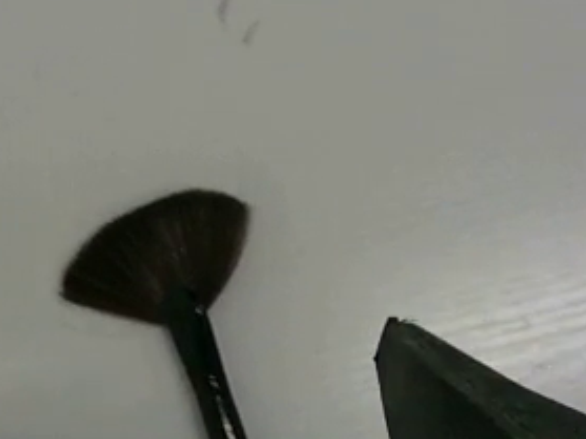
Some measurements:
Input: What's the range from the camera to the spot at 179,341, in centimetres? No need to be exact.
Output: 31 centimetres
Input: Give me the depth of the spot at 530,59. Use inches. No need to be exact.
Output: 14 inches
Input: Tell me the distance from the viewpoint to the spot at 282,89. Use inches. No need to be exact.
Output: 14 inches
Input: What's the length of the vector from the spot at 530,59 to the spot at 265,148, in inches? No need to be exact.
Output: 4 inches
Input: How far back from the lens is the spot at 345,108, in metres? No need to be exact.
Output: 0.34 metres
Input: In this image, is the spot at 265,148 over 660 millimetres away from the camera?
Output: nope
